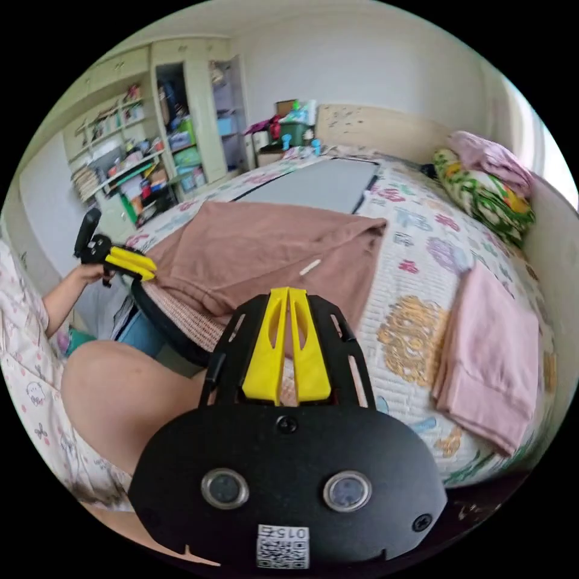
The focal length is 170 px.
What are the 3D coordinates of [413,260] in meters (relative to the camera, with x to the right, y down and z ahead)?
(0.309, -0.088, 0.368)

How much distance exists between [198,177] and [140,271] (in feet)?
8.842

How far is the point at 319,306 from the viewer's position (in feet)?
0.336

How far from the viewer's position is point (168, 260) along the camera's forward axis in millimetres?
406

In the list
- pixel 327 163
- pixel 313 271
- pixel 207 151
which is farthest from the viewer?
pixel 207 151

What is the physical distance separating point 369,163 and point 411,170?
505 millimetres

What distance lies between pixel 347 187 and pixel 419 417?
829 mm

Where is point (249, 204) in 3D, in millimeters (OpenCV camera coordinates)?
(-145, -317, 539)

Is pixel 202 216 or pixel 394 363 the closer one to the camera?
pixel 394 363

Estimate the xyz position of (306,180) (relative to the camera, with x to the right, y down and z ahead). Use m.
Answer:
(0.075, -0.585, 0.759)

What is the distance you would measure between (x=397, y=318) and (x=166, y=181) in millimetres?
2866

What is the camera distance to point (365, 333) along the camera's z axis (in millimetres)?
271

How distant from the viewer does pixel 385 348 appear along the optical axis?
248 millimetres

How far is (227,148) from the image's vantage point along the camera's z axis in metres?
2.293

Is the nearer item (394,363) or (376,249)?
(394,363)

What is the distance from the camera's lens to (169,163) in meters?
1.572

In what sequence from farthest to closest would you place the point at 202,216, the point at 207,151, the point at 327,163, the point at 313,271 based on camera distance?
the point at 207,151 > the point at 327,163 > the point at 202,216 > the point at 313,271

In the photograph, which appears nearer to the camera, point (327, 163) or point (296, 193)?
point (296, 193)

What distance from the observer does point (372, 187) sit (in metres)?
0.682

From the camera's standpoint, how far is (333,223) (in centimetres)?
42.8

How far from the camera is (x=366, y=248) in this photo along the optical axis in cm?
38.4

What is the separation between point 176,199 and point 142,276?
2403mm

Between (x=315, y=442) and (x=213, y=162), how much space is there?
3.221m
